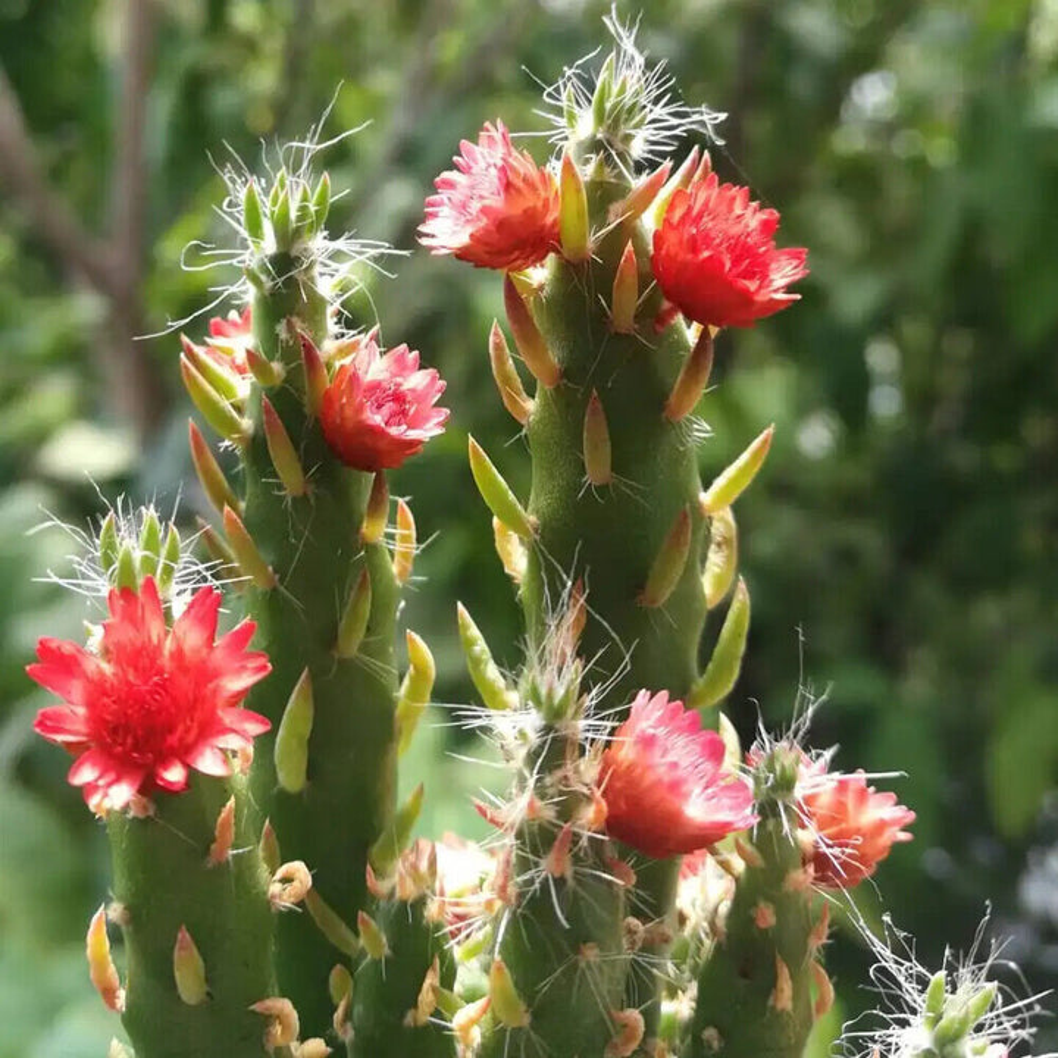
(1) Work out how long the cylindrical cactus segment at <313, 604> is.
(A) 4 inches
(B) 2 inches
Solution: (A)
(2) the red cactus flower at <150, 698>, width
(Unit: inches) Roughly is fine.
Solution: 1 inch.
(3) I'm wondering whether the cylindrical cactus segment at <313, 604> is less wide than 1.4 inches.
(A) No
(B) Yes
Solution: (B)
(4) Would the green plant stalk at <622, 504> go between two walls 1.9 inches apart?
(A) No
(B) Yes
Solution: (B)
